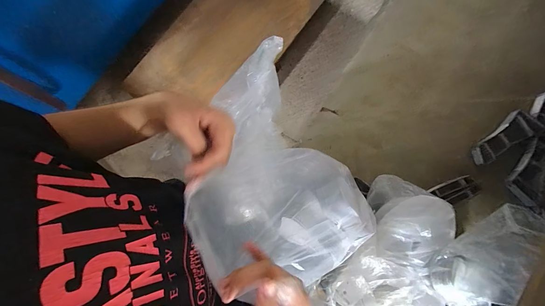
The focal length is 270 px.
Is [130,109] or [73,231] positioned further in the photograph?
[130,109]

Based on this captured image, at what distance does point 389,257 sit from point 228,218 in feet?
1.033

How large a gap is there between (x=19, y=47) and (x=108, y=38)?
367 mm

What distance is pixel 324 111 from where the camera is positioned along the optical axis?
0.682 metres

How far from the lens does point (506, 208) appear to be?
0.468m

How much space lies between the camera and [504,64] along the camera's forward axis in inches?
27.19

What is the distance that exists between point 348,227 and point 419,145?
0.340 metres

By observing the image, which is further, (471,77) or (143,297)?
(471,77)

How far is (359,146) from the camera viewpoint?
666mm

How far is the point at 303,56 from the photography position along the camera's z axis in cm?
156.0

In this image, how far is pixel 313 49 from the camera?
5.145 feet

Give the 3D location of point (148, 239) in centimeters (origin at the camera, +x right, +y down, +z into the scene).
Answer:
(-12.4, 8.7, 26.7)

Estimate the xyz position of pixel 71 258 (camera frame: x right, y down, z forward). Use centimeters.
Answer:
(-15.1, 7.9, 20.1)

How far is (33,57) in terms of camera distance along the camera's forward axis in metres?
1.134

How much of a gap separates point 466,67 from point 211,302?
800mm

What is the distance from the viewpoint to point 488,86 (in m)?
0.680

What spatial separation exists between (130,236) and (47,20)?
53.68 inches

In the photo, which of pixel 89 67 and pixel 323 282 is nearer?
pixel 323 282

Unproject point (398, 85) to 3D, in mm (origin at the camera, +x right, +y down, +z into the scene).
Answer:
(333, -179, 703)

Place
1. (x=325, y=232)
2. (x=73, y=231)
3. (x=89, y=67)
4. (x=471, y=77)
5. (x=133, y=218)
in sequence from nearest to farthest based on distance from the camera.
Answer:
(x=73, y=231) < (x=133, y=218) < (x=325, y=232) < (x=471, y=77) < (x=89, y=67)

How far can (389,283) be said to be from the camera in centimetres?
49.3

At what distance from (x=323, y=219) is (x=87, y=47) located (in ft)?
4.604

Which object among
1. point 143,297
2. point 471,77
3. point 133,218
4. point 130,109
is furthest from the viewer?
point 471,77
